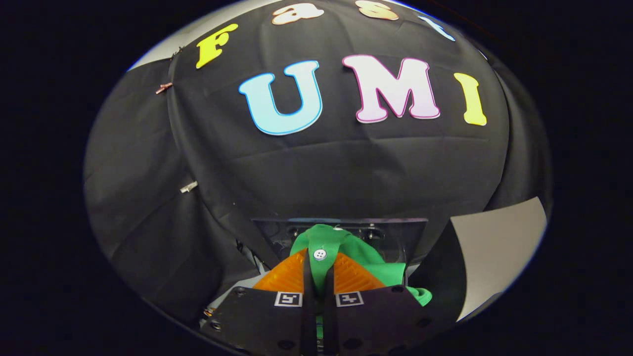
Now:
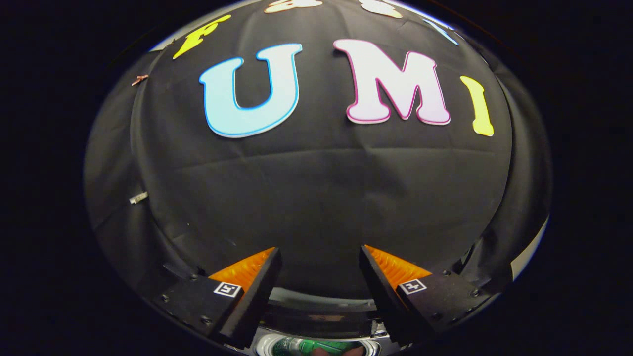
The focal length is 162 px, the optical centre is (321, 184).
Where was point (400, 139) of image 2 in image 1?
[397, 132]
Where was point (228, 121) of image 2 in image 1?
[273, 124]
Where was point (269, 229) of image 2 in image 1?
[305, 199]
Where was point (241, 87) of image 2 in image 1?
[278, 98]
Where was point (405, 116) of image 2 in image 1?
[400, 115]
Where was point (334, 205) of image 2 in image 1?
[351, 180]
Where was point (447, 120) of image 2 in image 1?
[437, 115]
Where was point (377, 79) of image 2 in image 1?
[377, 89]
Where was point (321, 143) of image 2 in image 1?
[340, 137]
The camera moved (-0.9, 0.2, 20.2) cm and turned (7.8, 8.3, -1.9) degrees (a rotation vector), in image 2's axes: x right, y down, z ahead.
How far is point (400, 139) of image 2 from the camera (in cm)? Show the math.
Same point in image 1: (397, 132)
Lens distortion: too large to triangulate
Depth ≈ 39.6 cm
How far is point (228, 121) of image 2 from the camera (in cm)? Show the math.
Same point in image 1: (273, 124)
Lens distortion: too large to triangulate
Depth ≈ 37.7 cm
